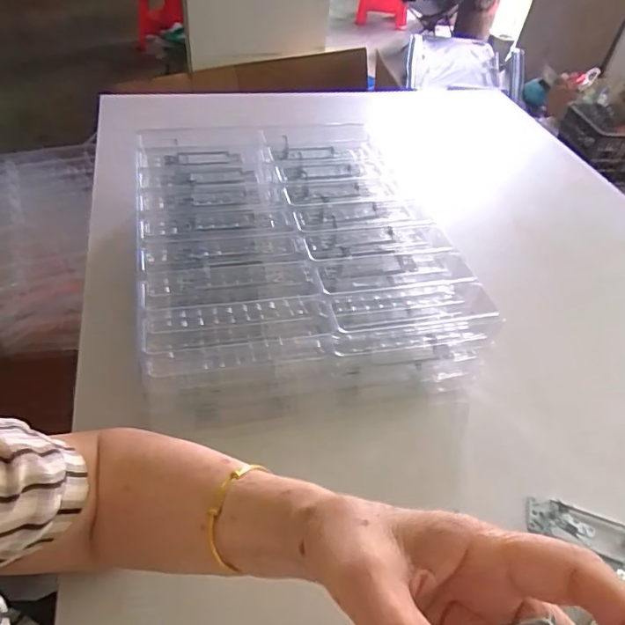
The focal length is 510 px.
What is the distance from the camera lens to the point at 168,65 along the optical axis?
2612 mm

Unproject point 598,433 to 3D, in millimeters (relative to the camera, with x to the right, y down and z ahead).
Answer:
(305, 129, 540)

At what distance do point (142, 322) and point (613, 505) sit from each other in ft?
1.57

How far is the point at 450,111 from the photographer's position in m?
1.12

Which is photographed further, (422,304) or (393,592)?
(422,304)

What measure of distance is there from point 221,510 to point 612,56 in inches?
110.82

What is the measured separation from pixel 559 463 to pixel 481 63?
2.56 metres

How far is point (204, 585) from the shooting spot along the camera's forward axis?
1.314 feet

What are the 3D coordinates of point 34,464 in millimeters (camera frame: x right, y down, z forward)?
(-169, 92, 308)

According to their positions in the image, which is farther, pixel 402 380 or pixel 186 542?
pixel 402 380

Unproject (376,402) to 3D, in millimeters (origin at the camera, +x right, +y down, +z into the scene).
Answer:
(67, 95, 534)

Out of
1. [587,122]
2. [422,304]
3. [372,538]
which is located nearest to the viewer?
[372,538]

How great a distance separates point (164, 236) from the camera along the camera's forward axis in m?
0.57

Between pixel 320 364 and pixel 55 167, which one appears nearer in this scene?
pixel 320 364

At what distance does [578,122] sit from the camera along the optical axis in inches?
86.78

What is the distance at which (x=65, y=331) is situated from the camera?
0.90 meters

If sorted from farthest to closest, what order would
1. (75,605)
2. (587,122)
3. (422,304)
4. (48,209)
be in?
(587,122) → (48,209) → (422,304) → (75,605)

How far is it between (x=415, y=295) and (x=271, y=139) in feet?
1.11

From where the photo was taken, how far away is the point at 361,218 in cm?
63.9

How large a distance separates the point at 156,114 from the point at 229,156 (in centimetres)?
44.7

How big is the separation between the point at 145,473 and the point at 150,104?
897 mm

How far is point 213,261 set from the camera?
21.60 inches

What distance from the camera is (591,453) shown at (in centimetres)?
52.6
